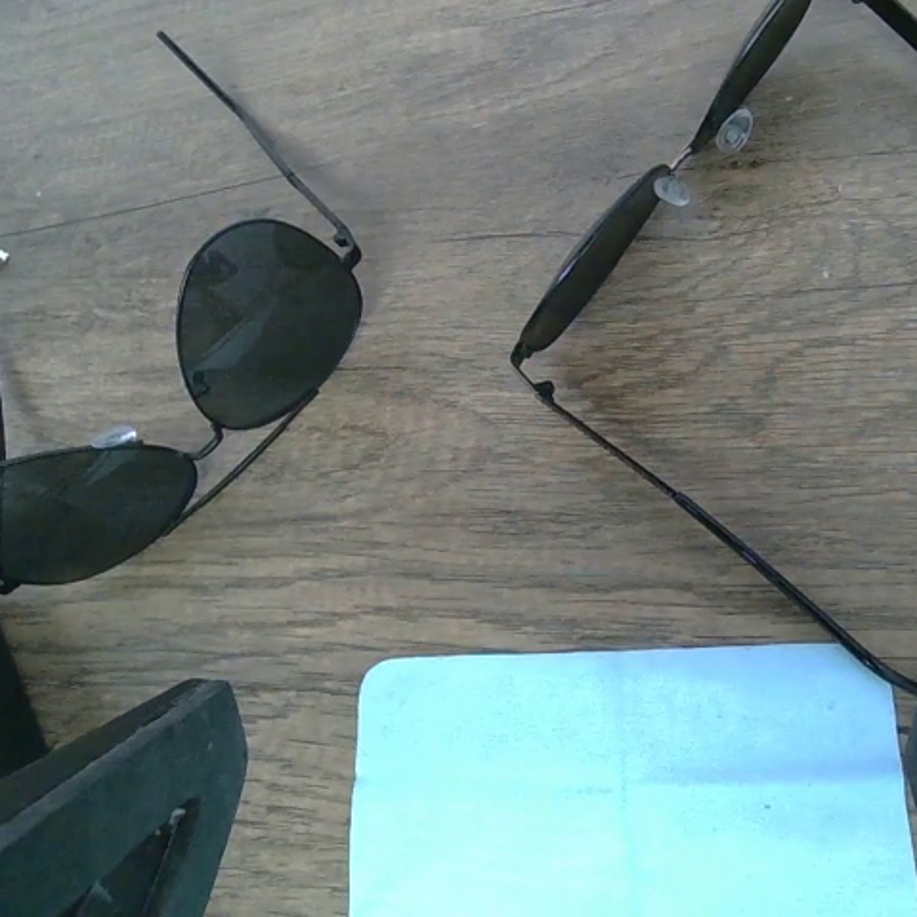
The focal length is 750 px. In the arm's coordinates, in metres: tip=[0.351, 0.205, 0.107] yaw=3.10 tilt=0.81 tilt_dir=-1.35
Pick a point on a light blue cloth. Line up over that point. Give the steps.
Light blue cloth: at (723, 782)
Going straight down, the gripper lands at: (676, 723)
Offset right in the picture ~ 0.011 m
Offset up in the picture ~ -0.014 m
Picture right, in the arm's axes = (cos(yaw), sin(yaw)) = (cos(3.10), sin(3.10)) = (-0.999, 0.042)
Picture up, in the arm's axes = (-sin(yaw), cos(yaw)) = (-0.042, -0.999)
Move = offset right * picture right + offset up * picture up = 0.011 * (-0.999, 0.042) + (-0.014) * (-0.042, -0.999) = (-0.010, 0.014) m
New position = tip + move = (0.351, 0.205) + (-0.010, 0.014) = (0.341, 0.219) m
Distance to move = sqrt((-0.010)**2 + 0.014**2) = 0.017 m
Lined up before moving (within 0.02 m)? 0.017 < 0.02, so yes
